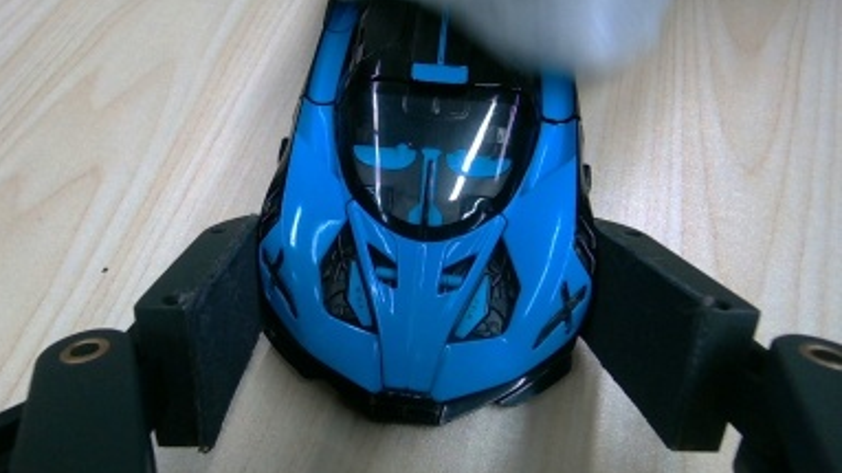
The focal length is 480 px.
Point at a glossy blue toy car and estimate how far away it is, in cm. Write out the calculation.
Location: (425, 218)
Edge pixels: (375, 417), (487, 55)
Span in the image = sqrt((487 - 375)^2 + (417 - 55)^2) = 379 px
Actual span ≈ 6.9 cm
Distance = focal length * actual span / span in the image = 480 * 6.9 / 379 = 8.7 cm
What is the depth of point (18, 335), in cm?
11.4
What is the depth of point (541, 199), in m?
0.084
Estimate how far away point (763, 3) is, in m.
0.148
